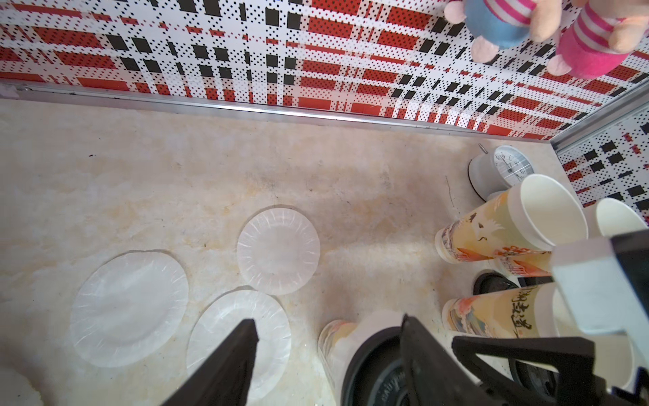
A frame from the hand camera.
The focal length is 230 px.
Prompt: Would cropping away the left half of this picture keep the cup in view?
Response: yes

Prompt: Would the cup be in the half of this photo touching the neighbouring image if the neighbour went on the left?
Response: no

